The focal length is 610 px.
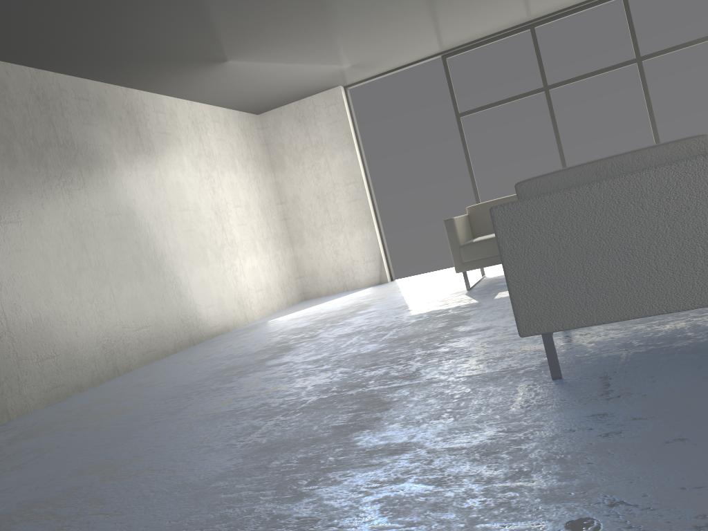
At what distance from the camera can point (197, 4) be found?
4.36m

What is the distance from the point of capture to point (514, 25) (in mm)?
6796

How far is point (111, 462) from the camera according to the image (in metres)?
2.31

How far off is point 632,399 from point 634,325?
2.87 ft

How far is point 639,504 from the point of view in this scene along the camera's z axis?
3.66 ft

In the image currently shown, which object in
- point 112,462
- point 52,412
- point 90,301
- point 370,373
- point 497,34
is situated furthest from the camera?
point 497,34

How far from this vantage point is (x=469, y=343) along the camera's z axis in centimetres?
286

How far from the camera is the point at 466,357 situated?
102 inches

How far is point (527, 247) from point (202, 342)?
4542 millimetres

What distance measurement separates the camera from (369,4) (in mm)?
5156

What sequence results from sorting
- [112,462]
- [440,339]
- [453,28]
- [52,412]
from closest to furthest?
[112,462] < [440,339] < [52,412] < [453,28]

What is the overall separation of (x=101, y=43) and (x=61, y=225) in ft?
4.63

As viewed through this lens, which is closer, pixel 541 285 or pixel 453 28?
pixel 541 285

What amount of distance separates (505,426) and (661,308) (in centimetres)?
62

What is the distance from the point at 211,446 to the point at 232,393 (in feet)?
2.85

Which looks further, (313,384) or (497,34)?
(497,34)

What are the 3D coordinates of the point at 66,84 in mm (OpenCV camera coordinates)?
(-2362, -1486, 5041)

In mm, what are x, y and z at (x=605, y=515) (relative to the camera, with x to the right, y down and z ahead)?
(454, 452, 1108)

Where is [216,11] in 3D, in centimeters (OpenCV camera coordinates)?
(-102, -189, 455)

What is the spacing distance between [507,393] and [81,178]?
4195 mm

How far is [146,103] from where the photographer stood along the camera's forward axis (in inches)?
234

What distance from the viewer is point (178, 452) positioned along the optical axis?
2230 millimetres

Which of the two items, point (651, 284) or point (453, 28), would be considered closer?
point (651, 284)
